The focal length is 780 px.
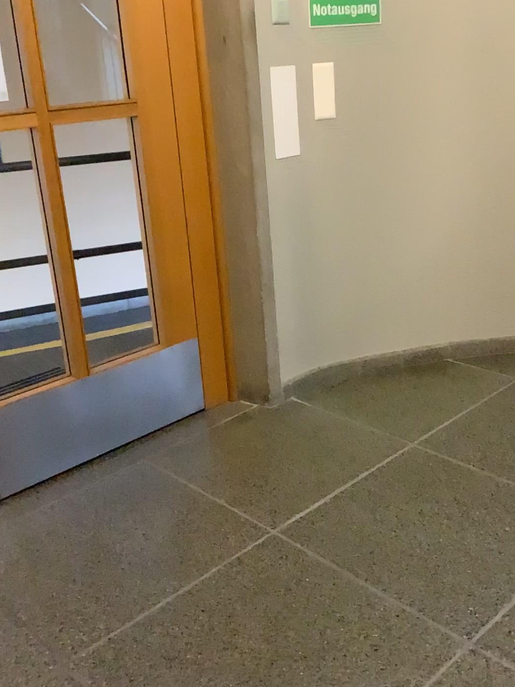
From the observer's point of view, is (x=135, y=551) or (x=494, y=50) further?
(x=494, y=50)

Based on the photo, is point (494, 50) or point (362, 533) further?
point (494, 50)

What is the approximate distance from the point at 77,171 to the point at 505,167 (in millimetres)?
1916

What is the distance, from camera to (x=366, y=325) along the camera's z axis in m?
3.35

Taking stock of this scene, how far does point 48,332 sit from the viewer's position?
3.65 m

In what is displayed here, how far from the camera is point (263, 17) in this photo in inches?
109

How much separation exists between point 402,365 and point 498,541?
50.2 inches

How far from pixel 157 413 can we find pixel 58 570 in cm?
86

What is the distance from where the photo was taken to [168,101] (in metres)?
2.76

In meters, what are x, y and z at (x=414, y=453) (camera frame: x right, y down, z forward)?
(0.54, 0.38, 2.71)

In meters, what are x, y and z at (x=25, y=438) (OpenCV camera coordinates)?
(-0.77, 0.31, 2.65)

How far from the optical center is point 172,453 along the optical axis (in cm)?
287

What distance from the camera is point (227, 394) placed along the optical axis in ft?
10.3

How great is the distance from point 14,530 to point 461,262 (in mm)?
2081

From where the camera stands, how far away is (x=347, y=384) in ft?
10.8

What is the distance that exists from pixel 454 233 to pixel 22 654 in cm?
230

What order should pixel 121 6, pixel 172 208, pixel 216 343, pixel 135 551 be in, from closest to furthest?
1. pixel 135 551
2. pixel 121 6
3. pixel 172 208
4. pixel 216 343

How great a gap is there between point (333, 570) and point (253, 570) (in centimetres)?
22

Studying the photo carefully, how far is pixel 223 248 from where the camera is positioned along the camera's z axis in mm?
2951

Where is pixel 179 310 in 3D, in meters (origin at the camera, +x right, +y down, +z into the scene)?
(-0.30, -0.13, 3.02)

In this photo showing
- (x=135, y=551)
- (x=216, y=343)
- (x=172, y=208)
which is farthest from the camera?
(x=216, y=343)

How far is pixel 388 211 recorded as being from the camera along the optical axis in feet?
10.5

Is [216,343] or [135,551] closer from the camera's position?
[135,551]
